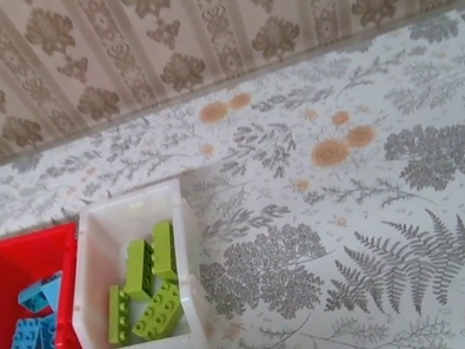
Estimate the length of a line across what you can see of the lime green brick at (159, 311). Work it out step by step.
Physical span ≈ 3.3 cm
Edges: (149, 305), (176, 322)
Span in pixels = √((176 - 149)² + (322 - 305)²) = 32 px
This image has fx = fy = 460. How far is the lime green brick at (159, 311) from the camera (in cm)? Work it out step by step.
Distance = focal length × physical span / span in pixels = 460 × 3.3 / 32 = 47.4 cm
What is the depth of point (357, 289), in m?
0.440
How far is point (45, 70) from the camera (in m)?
0.660
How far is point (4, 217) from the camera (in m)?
0.681
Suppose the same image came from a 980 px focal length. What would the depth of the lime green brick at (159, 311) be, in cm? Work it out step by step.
Distance = focal length × physical span / span in pixels = 980 × 3.3 / 32 = 101.1 cm
